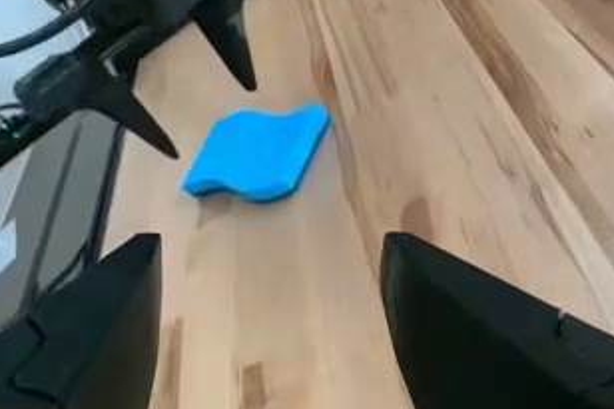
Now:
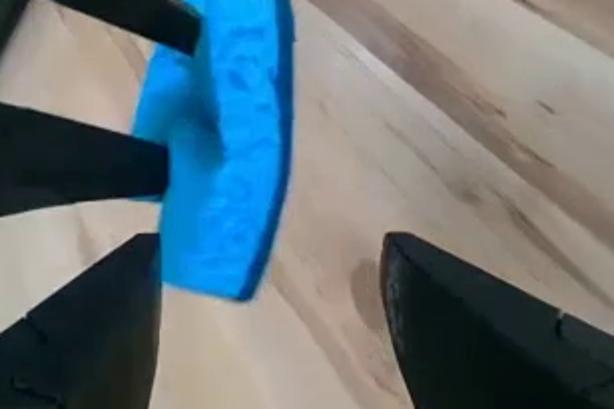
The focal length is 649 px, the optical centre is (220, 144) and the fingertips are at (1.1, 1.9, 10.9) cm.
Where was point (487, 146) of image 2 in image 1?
[536, 145]
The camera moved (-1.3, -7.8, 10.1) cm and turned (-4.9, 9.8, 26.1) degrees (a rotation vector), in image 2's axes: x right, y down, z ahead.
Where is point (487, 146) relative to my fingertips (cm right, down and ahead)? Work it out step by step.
Same point in image 1: (536, 145)
Lens distortion: small
Corrected for the turn = (536, 145) rotated by (4.9, -9.8, -26.1) degrees = (373, -16)
Shift in y = -16 - 146 = -162 px
Pixels from centre = -16 - 144 = -160 px
Depth = (focal length * move down - pixels from centre * move ahead) / shift = (649 * (-7.8) - (-160) * 10.1) / (-162) = (-5062.2 - (-1616)) / (-162) = -3446.2 / (-162) = 21.3 cm
Right of the camera = (x - centre x) * depth / focal length = (487 - 220) * 21.3 / 649 = 8.8 cm
Down from the camera = (y - centre y) * depth / focal length = (146 - 144) * 21.3 / 649 = 0.1 cm
Offset = (right, down, depth) - fingertips = (8.8, 0.1, 21.3) - (1.1, 1.9, 10.9) = (7.7, -1.8, 10.4) cm
Would closing now pinch that exact spot? no
